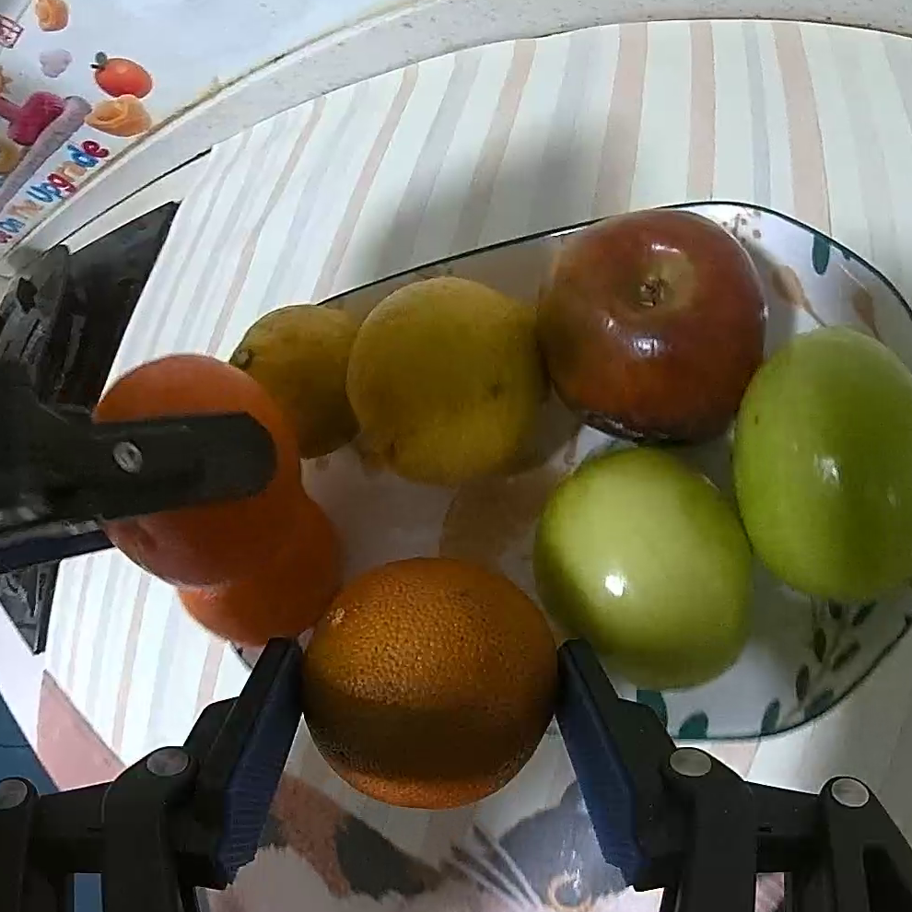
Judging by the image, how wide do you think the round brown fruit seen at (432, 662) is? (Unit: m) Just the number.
0.047
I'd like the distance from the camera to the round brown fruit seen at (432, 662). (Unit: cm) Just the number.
9.5
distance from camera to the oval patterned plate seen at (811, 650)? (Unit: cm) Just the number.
12.1
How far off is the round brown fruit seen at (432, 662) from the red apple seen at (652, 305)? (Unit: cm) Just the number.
9.1
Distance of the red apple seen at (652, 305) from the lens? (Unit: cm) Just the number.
11.7
